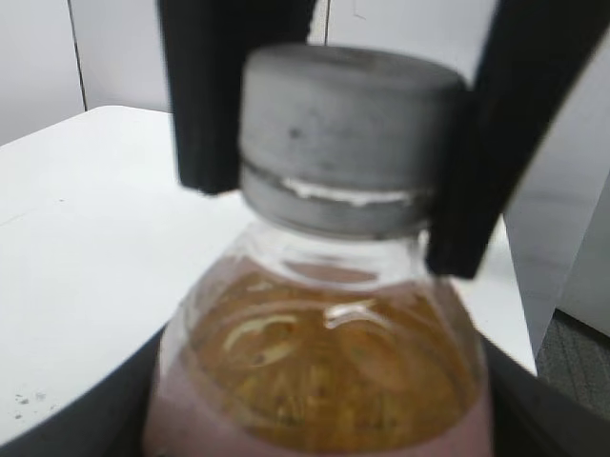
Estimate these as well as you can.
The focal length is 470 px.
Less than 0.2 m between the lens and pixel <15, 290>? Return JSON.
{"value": false}
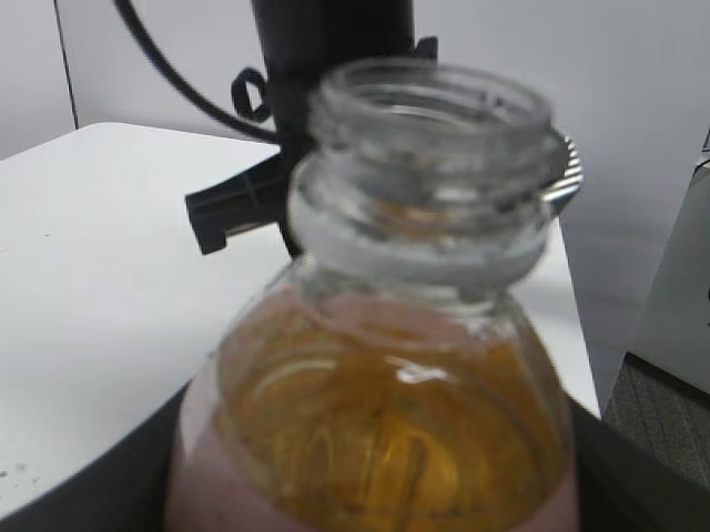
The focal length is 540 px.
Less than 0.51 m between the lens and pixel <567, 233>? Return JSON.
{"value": false}
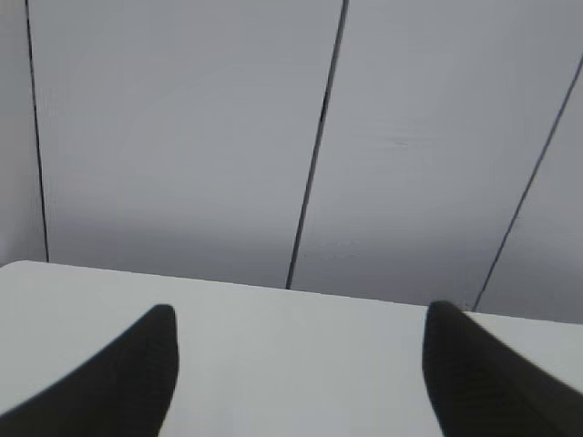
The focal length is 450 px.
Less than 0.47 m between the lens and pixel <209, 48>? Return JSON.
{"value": false}
